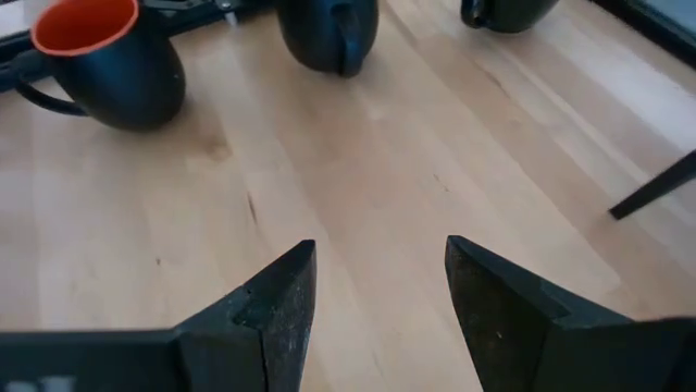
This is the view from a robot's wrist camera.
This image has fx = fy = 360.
1. Which side of the gripper, left or right, faces toward the handle at (47, 101) in the camera image?
left
2. Of the two sideways gaps around the red-lined dark ceramic mug at (107, 53), is the gap to the left border the smaller one?
yes
